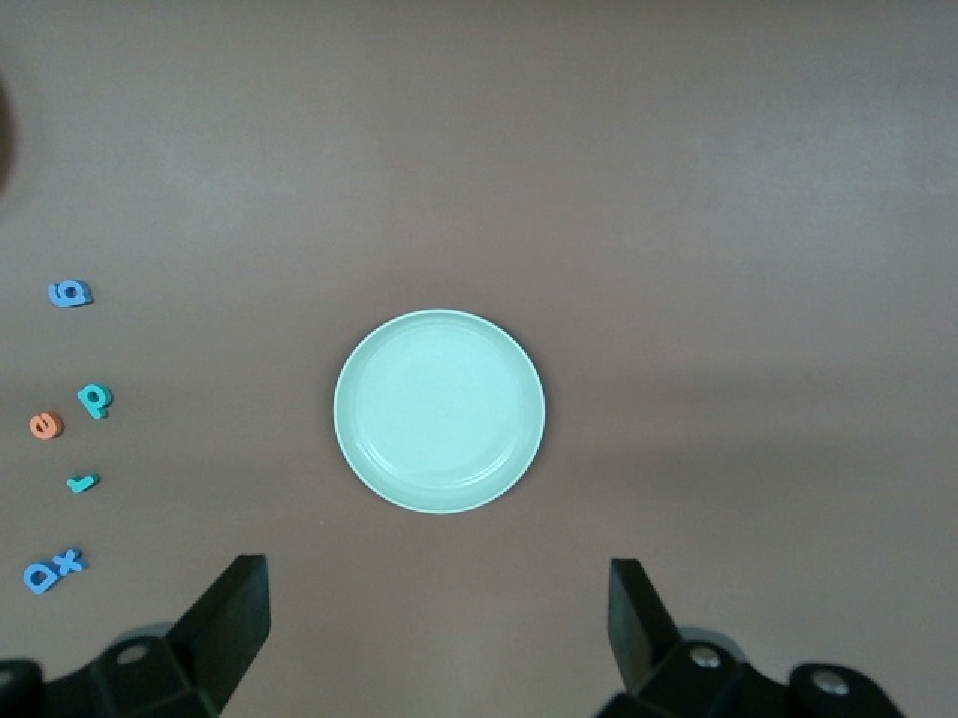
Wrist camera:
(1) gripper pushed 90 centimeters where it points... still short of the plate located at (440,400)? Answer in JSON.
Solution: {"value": false}
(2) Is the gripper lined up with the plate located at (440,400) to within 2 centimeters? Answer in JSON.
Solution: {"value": false}
